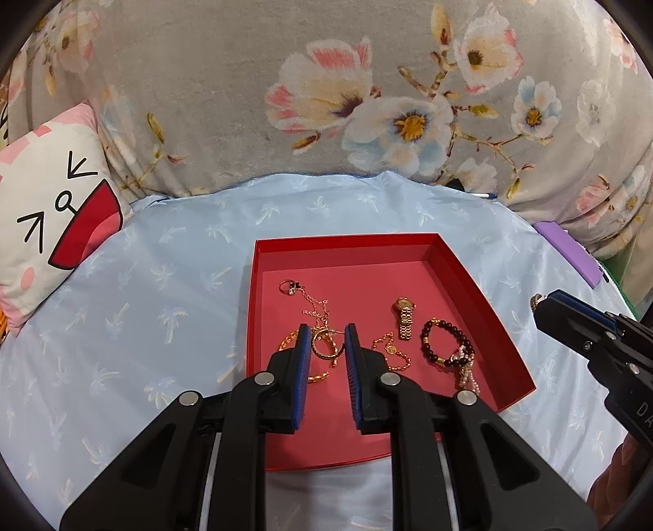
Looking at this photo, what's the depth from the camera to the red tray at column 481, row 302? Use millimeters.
Roughly 236 mm.

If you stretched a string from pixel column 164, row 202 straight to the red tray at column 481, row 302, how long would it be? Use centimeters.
Roughly 57.4 cm.

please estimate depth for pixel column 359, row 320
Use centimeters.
Roughly 26.7 cm.

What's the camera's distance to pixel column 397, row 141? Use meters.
Roughly 0.427 m.

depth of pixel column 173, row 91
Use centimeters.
Roughly 29.2 cm.

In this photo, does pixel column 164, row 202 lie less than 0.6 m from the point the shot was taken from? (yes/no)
Yes.

